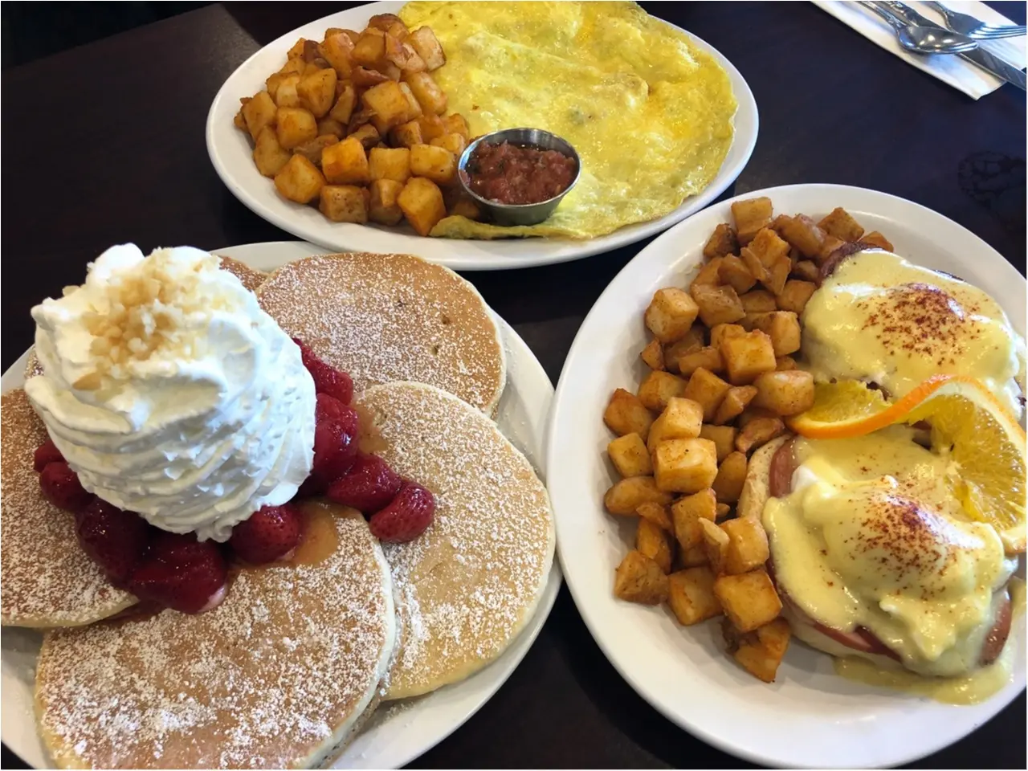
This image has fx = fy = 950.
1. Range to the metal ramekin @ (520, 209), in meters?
0.500
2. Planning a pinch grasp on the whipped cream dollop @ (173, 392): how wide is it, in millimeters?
102
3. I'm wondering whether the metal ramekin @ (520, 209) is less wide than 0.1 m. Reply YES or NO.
YES
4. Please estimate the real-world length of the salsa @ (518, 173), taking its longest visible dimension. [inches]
2.3
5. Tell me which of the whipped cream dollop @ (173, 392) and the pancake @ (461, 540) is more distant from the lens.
pancake
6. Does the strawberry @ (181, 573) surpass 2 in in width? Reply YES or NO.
NO
